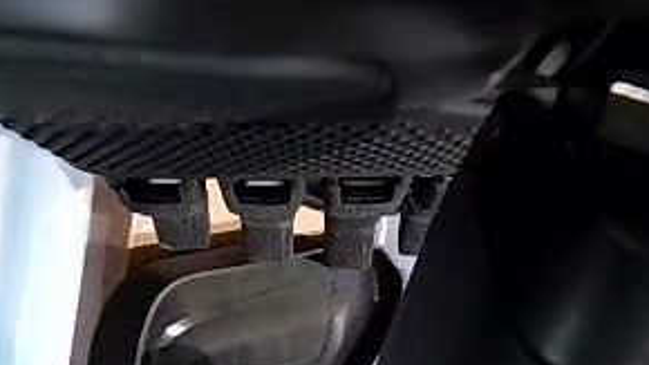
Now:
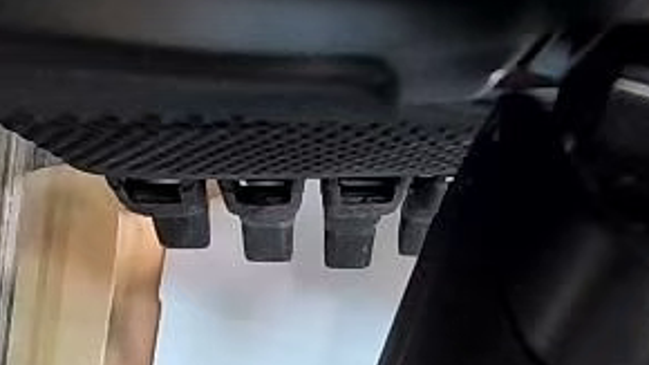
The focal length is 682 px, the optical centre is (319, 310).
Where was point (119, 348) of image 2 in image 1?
out of view
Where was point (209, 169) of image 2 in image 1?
on the gripper
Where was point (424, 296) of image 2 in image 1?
on the gripper
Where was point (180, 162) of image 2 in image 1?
on the gripper
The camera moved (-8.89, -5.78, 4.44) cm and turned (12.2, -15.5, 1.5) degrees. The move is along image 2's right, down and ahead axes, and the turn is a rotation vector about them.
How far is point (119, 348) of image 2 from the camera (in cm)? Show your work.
Match in image 1: out of view, so can't triangulate
Estimated depth ≈ 44.4 cm
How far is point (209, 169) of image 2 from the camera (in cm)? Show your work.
Match in image 1: it moves with the camera, so can't triangulate
Estimated depth ≈ 10.4 cm
